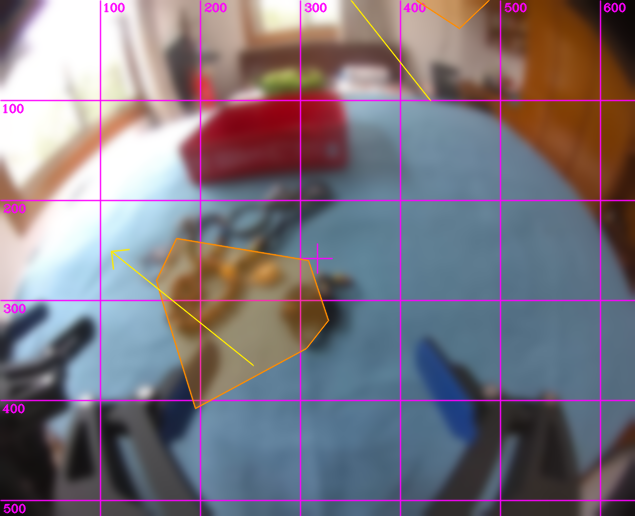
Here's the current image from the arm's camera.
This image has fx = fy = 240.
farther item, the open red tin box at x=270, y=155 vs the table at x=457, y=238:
The open red tin box
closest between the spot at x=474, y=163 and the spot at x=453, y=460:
The spot at x=453, y=460
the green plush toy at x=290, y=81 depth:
0.509 metres
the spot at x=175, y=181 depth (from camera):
0.353 metres
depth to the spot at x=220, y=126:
0.415 metres
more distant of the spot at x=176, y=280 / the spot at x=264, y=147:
The spot at x=264, y=147
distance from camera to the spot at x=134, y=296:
0.217 metres
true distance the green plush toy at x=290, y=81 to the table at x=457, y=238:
0.592 metres
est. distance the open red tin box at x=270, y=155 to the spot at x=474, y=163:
0.341 metres
